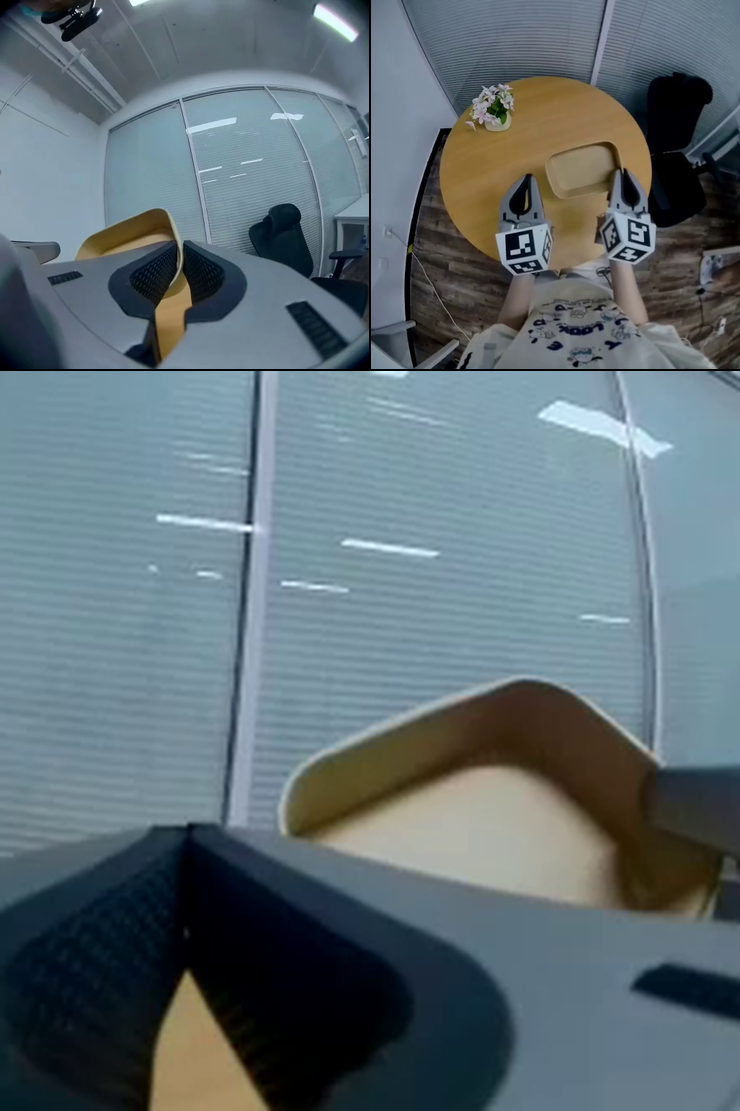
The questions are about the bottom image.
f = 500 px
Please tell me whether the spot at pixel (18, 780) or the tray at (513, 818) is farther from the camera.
spot at pixel (18, 780)
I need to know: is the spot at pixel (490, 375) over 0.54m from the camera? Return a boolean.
true
